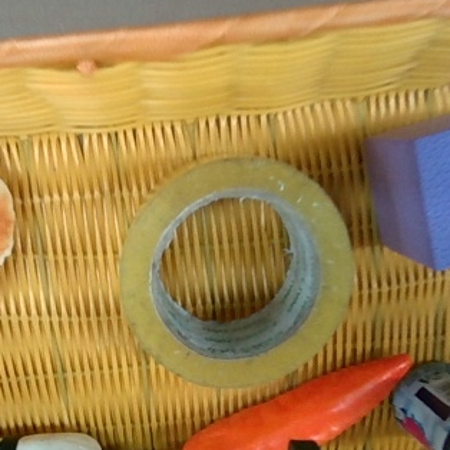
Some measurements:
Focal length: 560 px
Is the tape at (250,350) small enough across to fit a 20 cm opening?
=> Yep
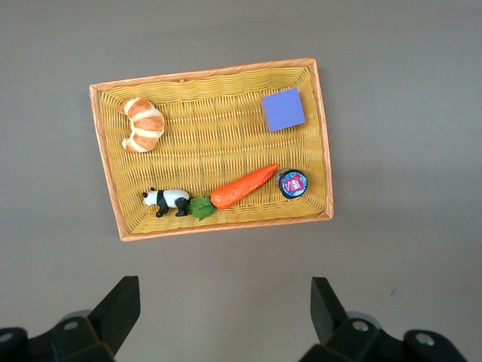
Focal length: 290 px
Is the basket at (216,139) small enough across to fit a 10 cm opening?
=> Nope
